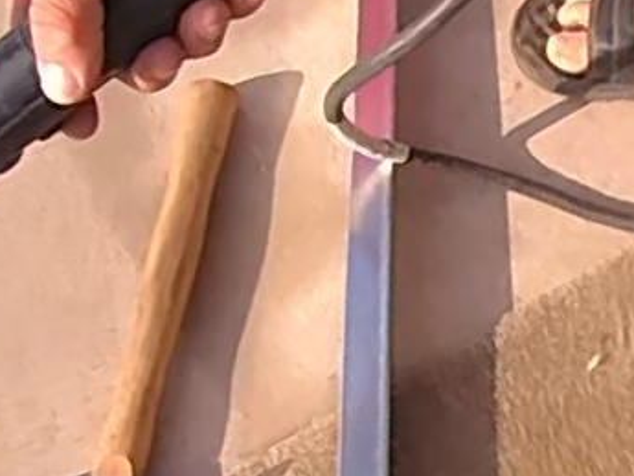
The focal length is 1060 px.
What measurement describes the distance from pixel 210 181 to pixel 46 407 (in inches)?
7.31

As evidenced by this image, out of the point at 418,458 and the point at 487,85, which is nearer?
the point at 418,458

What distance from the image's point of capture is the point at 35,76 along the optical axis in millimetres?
381

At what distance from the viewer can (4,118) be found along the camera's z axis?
0.386m

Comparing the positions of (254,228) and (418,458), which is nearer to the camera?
(418,458)

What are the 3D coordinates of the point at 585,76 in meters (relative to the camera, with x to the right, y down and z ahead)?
(0.188, -0.114, 0.735)

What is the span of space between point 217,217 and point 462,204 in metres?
0.169

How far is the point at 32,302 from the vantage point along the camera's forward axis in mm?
737

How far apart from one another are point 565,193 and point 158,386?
0.302m

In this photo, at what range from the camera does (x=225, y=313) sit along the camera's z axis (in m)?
0.715

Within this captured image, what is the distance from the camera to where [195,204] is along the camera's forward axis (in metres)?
0.733

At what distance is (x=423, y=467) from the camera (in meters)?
0.640

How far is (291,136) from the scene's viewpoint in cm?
77.4

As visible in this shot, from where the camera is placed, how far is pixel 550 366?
661 mm

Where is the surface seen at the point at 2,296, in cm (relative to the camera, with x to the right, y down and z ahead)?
(-21.3, 4.1, 74.3)

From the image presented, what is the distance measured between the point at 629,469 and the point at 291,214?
0.938 feet

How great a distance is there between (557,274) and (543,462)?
13.2 centimetres

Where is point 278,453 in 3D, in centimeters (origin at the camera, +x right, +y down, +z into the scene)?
(-2.4, 13.3, 65.6)

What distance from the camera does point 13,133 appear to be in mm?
392

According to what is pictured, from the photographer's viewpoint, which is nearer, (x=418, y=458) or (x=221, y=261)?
(x=418, y=458)

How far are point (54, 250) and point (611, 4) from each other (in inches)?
16.64
